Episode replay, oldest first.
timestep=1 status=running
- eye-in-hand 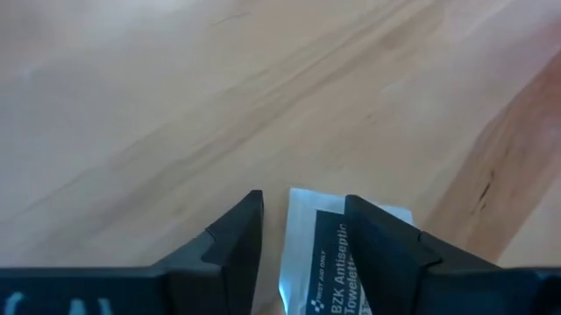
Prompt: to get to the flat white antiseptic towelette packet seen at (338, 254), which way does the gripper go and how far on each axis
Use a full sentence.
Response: Relative to the gripper's fingertips, the flat white antiseptic towelette packet seen at (338, 254) is positioned 0.9 cm right, 0.8 cm down and 1.7 cm back.

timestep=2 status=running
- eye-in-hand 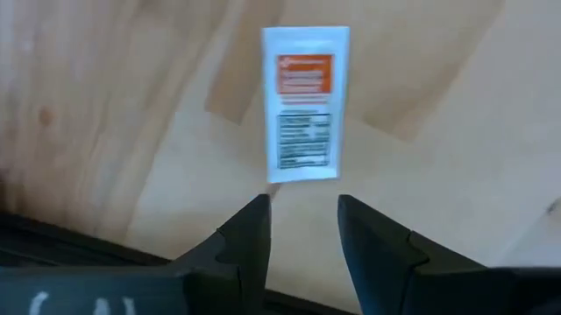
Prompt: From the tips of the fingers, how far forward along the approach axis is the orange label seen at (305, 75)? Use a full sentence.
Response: The gripper's remaining advance to be level with the orange label seen at (305, 75) is 1.6 cm.

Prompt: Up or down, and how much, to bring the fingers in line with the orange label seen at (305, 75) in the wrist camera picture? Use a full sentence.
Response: In the end effector frame, the vertical misalignment between the approach axis and the orange label seen at (305, 75) is 4.9 cm up.

